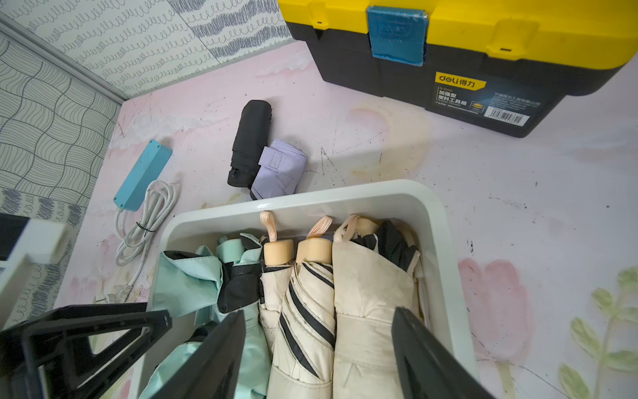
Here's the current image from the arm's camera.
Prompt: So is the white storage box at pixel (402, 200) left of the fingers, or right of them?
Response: From what I can see, right.

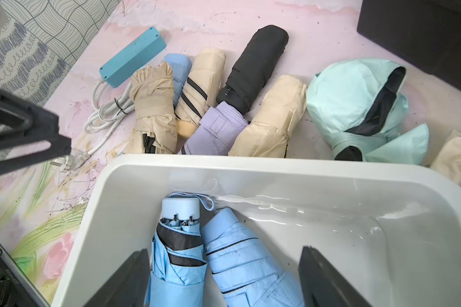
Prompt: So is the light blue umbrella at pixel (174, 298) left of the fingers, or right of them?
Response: From what I can see, left.

